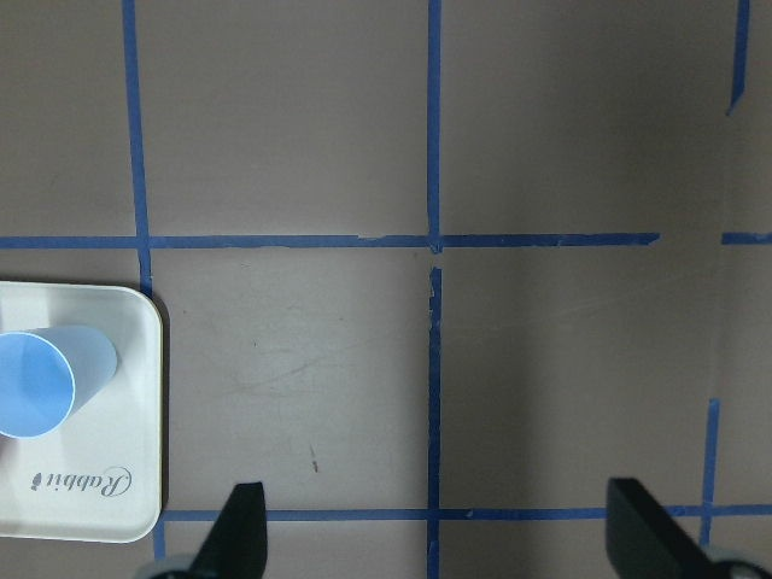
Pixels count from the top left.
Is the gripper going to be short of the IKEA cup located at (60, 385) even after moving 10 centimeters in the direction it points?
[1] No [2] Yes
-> [2] Yes
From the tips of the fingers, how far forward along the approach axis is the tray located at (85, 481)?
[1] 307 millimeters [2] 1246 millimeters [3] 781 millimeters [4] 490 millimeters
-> [1] 307 millimeters
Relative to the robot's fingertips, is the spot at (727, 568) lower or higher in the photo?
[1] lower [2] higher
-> [1] lower
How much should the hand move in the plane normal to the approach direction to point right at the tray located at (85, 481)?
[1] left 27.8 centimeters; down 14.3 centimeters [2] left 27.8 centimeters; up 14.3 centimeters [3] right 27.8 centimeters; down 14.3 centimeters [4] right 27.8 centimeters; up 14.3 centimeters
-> [1] left 27.8 centimeters; down 14.3 centimeters
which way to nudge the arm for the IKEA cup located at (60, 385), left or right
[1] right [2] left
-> [2] left
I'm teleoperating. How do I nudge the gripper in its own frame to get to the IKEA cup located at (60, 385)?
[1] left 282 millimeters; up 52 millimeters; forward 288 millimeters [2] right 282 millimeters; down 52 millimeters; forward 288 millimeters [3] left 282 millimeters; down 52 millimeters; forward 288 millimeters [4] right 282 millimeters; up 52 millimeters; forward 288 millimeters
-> [3] left 282 millimeters; down 52 millimeters; forward 288 millimeters
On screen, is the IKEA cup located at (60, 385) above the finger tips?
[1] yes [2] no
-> [1] yes
